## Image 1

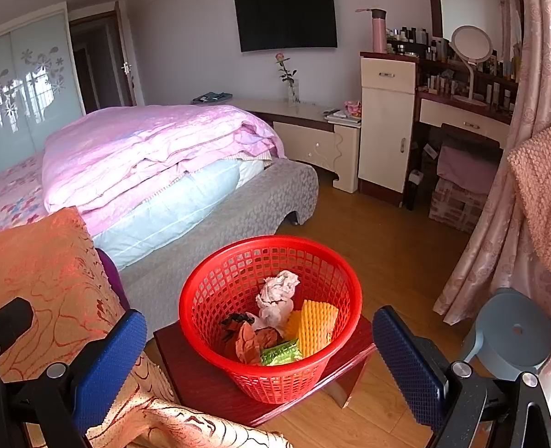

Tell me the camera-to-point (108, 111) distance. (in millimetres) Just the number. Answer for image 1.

1707

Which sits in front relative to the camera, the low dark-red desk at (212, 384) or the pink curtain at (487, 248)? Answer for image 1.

low dark-red desk

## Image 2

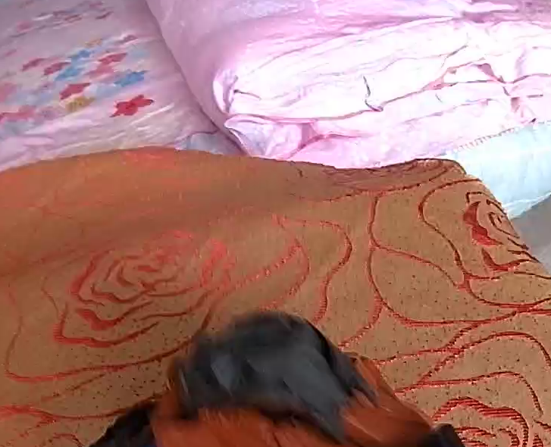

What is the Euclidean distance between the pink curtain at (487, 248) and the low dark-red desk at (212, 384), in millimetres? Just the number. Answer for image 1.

712

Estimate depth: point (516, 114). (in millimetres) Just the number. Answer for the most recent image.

626

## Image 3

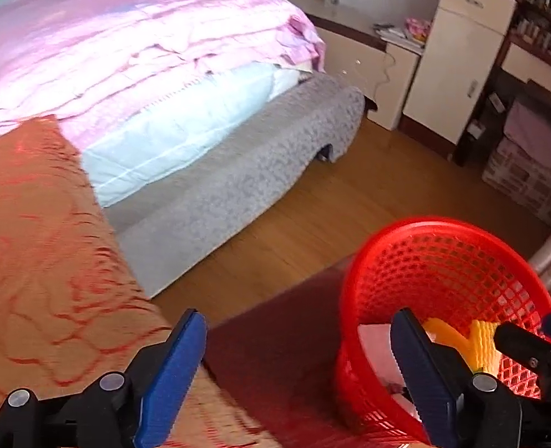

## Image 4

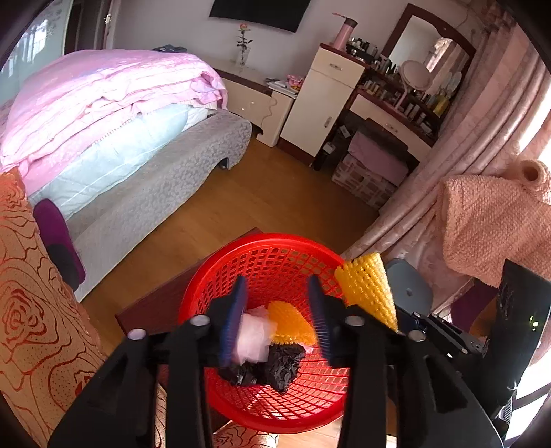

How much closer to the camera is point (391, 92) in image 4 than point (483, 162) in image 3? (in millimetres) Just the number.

328

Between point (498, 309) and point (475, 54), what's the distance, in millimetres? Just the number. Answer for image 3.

1147

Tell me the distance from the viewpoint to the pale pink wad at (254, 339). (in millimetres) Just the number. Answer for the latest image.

233

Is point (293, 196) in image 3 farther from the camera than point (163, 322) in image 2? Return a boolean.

true

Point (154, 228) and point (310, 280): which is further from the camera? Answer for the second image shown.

point (154, 228)

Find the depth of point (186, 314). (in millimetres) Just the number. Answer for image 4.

153

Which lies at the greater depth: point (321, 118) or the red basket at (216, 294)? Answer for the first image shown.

point (321, 118)

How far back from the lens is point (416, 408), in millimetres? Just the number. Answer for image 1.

66

